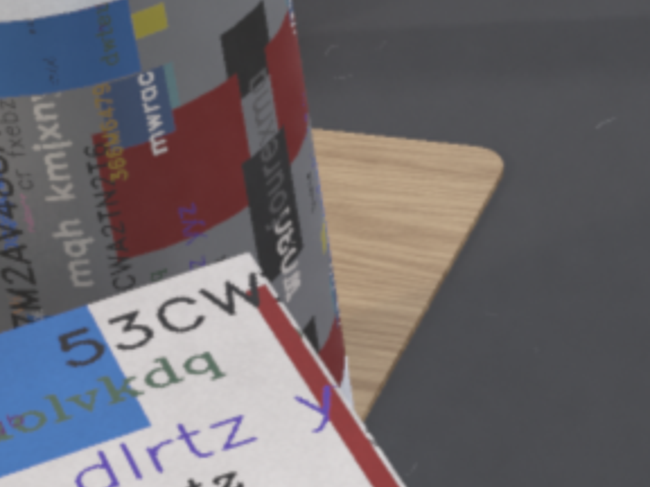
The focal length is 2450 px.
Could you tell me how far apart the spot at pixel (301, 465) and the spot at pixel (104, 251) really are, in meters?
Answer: Going straight from the spot at pixel (301, 465) to the spot at pixel (104, 251) covers 0.161 m.
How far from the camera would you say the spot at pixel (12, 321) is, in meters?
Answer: Measured from the camera, the spot at pixel (12, 321) is 0.467 m away.
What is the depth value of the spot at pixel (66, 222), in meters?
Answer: From the look of it, the spot at pixel (66, 222) is 0.451 m from the camera.
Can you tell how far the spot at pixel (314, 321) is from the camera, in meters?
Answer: From where the picture was taken, the spot at pixel (314, 321) is about 0.497 m away.
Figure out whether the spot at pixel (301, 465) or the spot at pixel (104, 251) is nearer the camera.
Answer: Of the spot at pixel (104, 251) and the spot at pixel (301, 465), the one in front from the camera's view is the spot at pixel (301, 465).
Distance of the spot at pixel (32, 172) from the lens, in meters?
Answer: Looking through the camera, the spot at pixel (32, 172) is about 0.445 m away.
